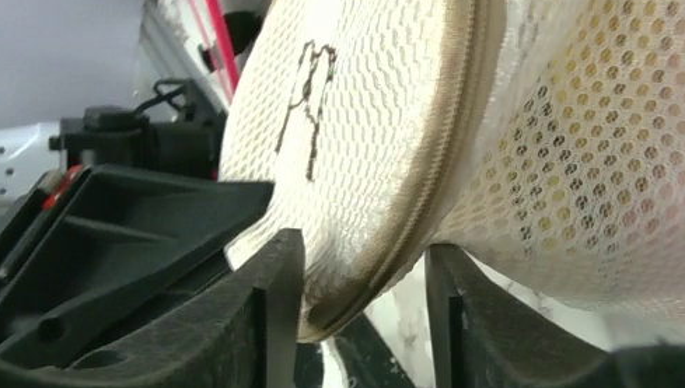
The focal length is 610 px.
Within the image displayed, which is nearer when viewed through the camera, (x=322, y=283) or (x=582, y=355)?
(x=582, y=355)

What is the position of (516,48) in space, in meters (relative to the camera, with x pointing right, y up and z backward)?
(0.033, 0.027, -0.111)

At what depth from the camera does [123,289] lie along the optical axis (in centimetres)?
20.1

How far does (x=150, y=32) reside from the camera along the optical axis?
0.80 m

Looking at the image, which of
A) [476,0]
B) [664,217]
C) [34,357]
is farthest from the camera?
[34,357]

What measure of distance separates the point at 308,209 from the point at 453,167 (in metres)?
0.06

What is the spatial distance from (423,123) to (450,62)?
0.01 metres

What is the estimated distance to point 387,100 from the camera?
13.1 centimetres

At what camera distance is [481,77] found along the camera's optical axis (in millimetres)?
110

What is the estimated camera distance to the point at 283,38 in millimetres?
200

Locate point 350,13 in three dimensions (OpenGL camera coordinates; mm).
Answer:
(2, 46, -153)

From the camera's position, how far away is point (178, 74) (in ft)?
2.33

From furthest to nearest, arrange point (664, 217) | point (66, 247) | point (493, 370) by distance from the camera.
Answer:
point (66, 247)
point (664, 217)
point (493, 370)

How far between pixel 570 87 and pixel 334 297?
73 mm

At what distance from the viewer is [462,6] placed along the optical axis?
107 mm

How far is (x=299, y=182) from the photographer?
175 mm

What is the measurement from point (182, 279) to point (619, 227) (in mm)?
139

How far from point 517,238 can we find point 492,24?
0.184ft

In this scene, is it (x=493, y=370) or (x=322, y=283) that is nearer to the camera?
(x=493, y=370)

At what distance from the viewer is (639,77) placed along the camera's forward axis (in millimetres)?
128

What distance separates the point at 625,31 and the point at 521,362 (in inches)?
3.48

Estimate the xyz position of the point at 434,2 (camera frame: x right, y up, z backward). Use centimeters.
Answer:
(1.8, 3.7, -11.5)

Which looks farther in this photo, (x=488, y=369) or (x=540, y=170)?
(x=540, y=170)
